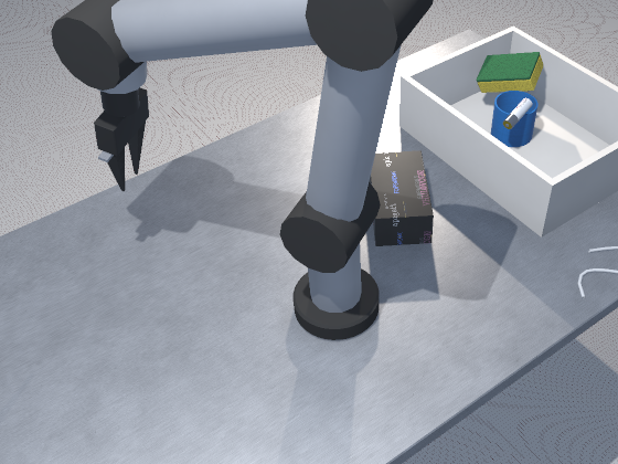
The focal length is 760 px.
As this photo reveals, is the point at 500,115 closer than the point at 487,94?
Yes

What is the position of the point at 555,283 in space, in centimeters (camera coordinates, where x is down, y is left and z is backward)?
(8.4, -40.5, -122.8)

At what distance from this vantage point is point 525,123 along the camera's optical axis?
4.713 ft

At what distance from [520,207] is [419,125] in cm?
27.9

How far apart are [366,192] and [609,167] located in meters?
0.499

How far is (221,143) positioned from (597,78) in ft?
2.437

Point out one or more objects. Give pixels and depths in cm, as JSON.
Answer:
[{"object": "battery", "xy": [518, 114], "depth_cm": 139.8}, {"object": "box", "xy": [402, 199], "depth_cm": 129.8}, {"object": "sponge", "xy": [510, 72], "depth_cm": 147.4}]

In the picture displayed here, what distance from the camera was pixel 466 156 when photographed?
1.393 metres

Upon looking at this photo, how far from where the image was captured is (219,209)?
1409mm

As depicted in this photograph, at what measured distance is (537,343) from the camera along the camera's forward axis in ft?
3.765

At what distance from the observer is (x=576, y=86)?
1.471 metres

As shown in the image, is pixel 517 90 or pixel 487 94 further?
pixel 487 94

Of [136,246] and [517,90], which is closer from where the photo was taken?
[136,246]

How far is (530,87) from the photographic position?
4.785 ft

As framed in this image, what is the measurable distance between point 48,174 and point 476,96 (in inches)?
57.87

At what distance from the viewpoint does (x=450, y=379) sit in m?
1.114

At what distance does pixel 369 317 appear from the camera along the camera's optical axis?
1172 mm

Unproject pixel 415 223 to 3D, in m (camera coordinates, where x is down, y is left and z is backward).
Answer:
(-0.014, -0.180, -1.277)
